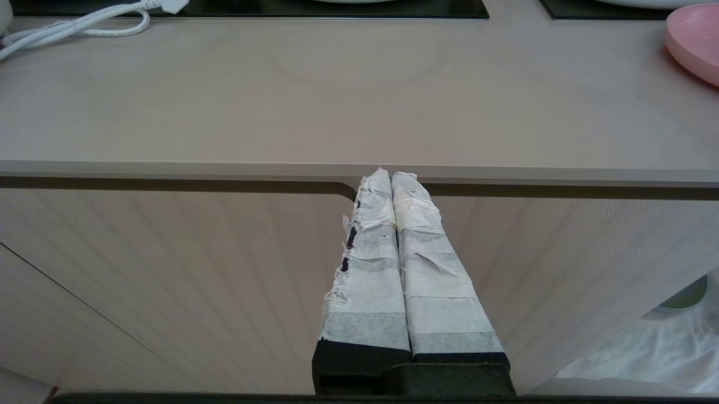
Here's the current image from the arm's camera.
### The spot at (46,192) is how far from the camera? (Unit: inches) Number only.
13.2

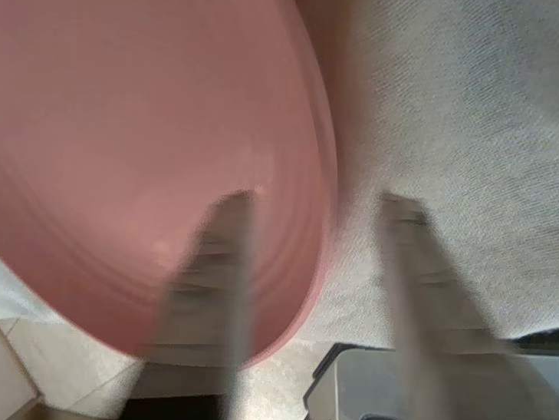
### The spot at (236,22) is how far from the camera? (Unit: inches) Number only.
5.5

